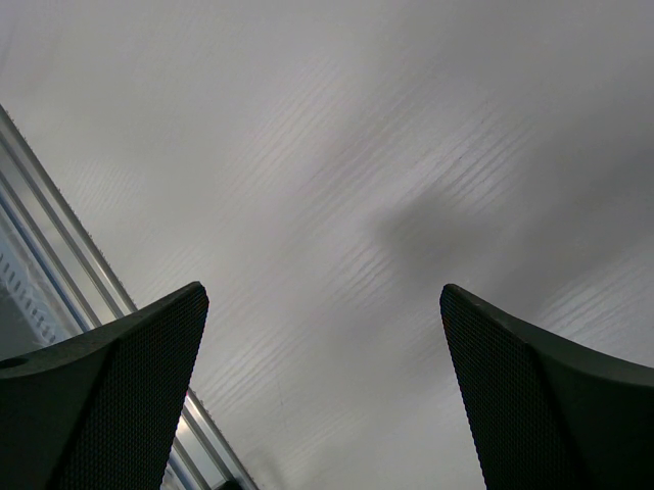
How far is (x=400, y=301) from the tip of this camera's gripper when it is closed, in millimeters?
87

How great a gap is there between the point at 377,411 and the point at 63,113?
0.33 meters

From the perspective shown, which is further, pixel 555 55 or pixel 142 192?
pixel 142 192

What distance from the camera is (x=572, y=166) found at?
7.03 inches

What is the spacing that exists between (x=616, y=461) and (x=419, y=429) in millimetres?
183

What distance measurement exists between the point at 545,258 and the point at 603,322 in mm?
38

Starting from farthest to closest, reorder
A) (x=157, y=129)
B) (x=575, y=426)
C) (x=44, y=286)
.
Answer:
(x=44, y=286) > (x=157, y=129) > (x=575, y=426)

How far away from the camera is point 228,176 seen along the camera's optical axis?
0.853 feet

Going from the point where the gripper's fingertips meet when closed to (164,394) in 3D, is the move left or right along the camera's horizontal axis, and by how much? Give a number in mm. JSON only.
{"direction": "left", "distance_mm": 44}

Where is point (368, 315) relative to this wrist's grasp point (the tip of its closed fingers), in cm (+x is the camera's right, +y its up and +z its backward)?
(2.6, -2.4, -8.4)

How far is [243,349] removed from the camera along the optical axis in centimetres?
27.7

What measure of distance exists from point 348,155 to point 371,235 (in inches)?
1.82

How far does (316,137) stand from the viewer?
230mm

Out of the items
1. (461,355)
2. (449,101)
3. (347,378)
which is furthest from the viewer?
(347,378)

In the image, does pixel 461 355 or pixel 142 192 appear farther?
pixel 142 192

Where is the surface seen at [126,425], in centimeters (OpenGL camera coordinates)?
(-4.7, -4.2, -9.1)

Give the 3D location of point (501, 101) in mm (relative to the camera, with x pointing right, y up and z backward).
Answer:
(81, 67, -187)

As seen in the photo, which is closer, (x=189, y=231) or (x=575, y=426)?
(x=575, y=426)

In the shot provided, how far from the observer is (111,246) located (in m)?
0.32

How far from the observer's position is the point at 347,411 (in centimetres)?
24.9

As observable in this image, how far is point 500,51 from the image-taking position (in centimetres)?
18.4

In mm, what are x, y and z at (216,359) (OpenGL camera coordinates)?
(-82, -84, -290)

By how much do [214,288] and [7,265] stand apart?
255 millimetres

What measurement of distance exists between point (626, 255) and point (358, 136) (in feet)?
0.46

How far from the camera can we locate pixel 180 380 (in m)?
0.12

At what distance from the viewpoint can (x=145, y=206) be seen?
0.30m

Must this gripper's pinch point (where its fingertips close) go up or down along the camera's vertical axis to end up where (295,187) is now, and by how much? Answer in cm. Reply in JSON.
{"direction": "up", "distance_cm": 5.2}
